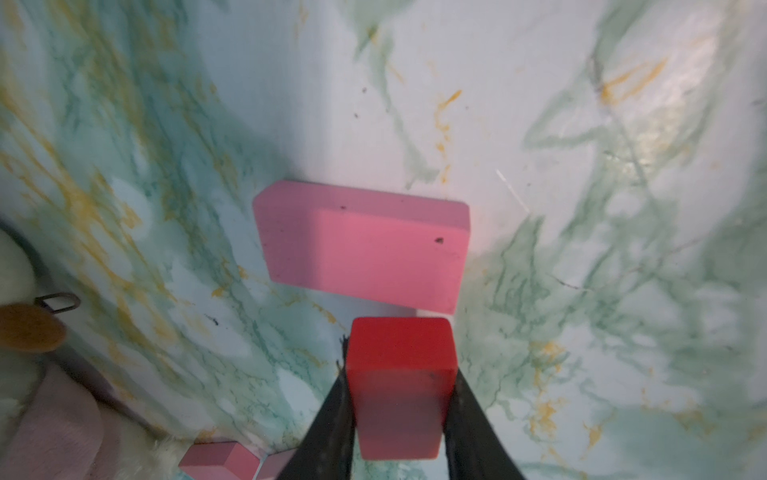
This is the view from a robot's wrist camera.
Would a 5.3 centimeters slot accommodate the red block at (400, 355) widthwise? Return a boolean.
true
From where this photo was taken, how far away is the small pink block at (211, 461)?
Roughly 19.8 centimeters.
